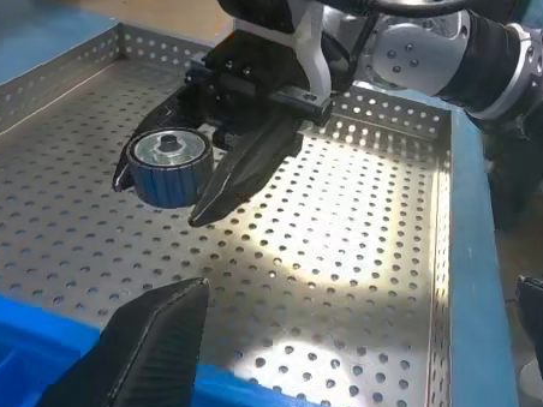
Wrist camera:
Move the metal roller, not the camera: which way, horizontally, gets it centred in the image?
right
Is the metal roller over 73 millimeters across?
No
